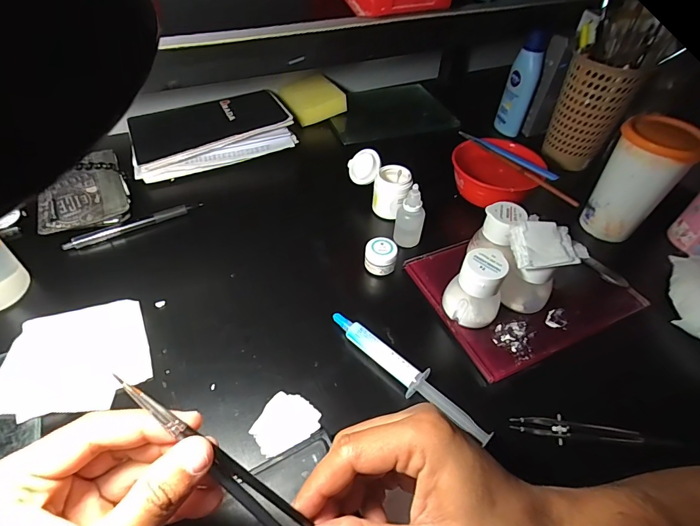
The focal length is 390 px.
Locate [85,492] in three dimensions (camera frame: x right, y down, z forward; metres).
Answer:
(-0.130, 0.112, 0.193)

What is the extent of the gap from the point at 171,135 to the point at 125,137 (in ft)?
0.249

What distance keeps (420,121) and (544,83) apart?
0.589ft

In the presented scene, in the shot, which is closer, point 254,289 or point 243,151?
point 254,289

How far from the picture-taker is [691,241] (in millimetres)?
425

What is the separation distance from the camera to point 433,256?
42.3 cm

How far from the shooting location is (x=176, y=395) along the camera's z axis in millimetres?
321

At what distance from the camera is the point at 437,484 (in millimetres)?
192

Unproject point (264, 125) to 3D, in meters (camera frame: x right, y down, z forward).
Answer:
(-0.117, -0.187, 0.537)

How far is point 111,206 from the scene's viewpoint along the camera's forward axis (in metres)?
0.437

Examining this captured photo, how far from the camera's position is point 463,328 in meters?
0.361

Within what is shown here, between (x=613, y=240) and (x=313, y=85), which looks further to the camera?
(x=313, y=85)

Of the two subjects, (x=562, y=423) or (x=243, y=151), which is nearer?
(x=562, y=423)

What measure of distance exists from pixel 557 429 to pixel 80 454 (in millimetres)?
311

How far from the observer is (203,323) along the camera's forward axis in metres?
0.371

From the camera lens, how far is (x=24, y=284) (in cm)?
38.7

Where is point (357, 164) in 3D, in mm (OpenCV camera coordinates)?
(9, -121, 484)

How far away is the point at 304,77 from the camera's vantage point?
2.120 feet

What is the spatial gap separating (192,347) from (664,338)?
457 millimetres

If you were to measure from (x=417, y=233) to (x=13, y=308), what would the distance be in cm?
41.6

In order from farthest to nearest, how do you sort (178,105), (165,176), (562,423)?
(178,105) > (165,176) > (562,423)

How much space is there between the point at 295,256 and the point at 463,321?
0.188m

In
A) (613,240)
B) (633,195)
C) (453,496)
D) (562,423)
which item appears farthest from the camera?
(613,240)
